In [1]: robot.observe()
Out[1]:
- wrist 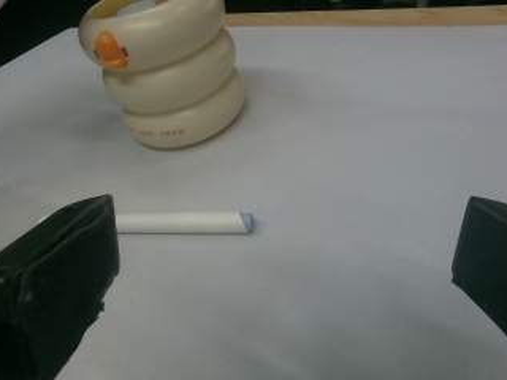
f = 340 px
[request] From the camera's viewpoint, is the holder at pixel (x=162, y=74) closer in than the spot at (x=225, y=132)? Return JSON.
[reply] {"result": true}
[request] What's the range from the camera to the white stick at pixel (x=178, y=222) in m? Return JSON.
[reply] {"result_m": 0.202}
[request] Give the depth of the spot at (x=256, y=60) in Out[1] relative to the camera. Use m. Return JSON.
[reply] {"result_m": 0.351}
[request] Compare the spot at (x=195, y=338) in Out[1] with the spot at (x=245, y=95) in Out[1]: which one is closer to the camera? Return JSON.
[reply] {"result": "spot at (x=195, y=338) in Out[1]"}
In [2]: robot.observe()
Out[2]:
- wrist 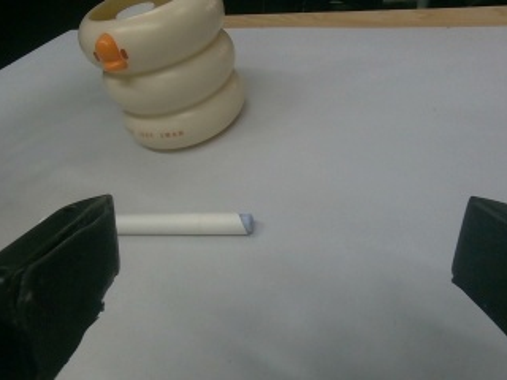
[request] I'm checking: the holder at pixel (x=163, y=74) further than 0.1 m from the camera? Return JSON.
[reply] {"result": true}
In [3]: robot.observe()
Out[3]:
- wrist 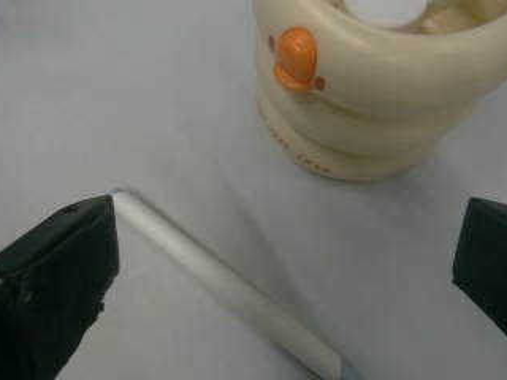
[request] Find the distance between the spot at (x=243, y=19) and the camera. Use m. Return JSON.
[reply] {"result_m": 0.227}
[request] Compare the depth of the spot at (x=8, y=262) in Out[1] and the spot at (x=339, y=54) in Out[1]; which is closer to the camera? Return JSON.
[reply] {"result": "spot at (x=8, y=262) in Out[1]"}
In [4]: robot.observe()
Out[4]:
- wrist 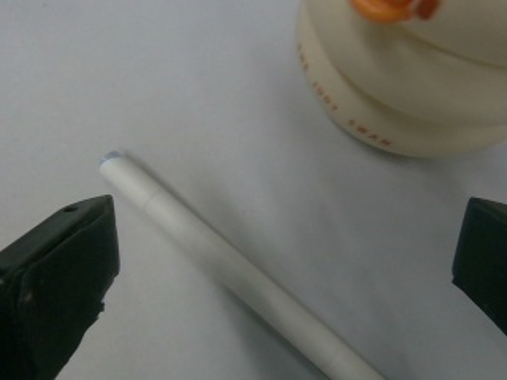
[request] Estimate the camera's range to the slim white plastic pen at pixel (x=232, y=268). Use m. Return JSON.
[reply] {"result_m": 0.133}
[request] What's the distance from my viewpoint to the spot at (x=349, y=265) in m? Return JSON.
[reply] {"result_m": 0.140}
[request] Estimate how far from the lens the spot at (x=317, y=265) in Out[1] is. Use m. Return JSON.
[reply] {"result_m": 0.174}
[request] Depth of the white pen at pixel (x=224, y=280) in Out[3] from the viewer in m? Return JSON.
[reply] {"result_m": 0.167}
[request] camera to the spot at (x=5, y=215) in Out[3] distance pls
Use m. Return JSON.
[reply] {"result_m": 0.191}
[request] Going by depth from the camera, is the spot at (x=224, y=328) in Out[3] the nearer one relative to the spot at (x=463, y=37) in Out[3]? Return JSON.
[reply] {"result": false}
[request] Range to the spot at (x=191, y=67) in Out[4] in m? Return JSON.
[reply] {"result_m": 0.161}
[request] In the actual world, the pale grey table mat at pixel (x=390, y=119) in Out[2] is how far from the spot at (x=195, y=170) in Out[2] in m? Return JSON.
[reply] {"result_m": 0.143}
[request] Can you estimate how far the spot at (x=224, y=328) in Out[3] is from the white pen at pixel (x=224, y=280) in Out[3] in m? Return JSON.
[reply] {"result_m": 0.025}
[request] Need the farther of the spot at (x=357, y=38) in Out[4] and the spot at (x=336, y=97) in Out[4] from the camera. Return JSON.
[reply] {"result": "spot at (x=336, y=97) in Out[4]"}
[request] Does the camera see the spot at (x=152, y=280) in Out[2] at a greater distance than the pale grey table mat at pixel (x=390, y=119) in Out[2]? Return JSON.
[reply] {"result": false}
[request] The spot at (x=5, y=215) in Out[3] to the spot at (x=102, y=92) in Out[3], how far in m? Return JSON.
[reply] {"result_m": 0.091}
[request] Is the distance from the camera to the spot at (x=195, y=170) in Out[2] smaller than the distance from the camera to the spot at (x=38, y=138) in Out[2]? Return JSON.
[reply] {"result": true}
